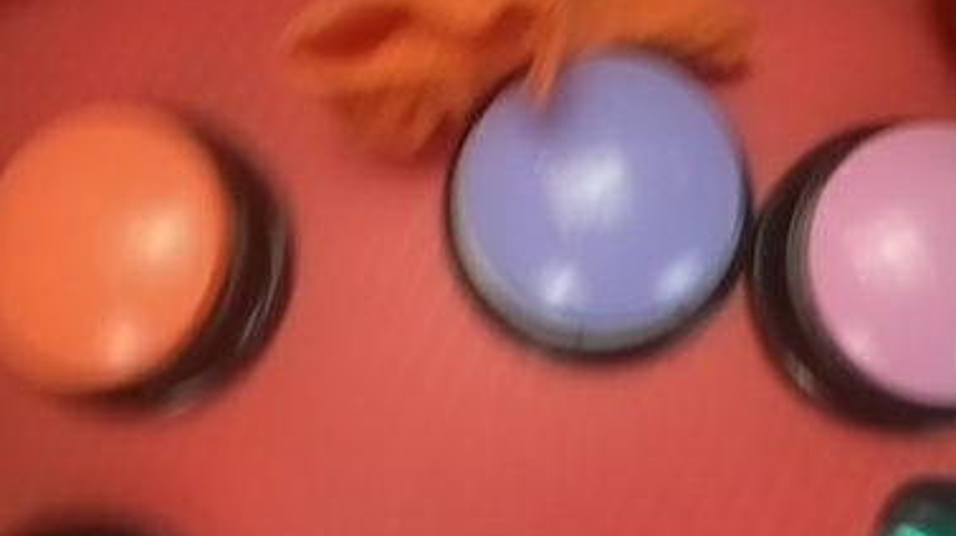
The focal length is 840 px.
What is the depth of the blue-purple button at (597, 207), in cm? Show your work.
Real size ~ 7.8 cm
Edges: (459, 260), (738, 154)
Size in pixels = sqrt((738 - 459)**2 + (260 - 154)**2) = 298 px
Depth = focal length * real size / size in pixels = 840 * 7.8 / 298 = 22.0 cm
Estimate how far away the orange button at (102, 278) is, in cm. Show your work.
Real size ~ 7.8 cm
Edges: (102, 104), (102, 390)
Size in pixels = 390 - 104 = 286 px
Depth = focal length * real size / size in pixels = 840 * 7.8 / 286 = 22.9 cm
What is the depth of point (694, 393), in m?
0.24
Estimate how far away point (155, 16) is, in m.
0.26
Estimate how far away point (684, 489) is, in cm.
23.7
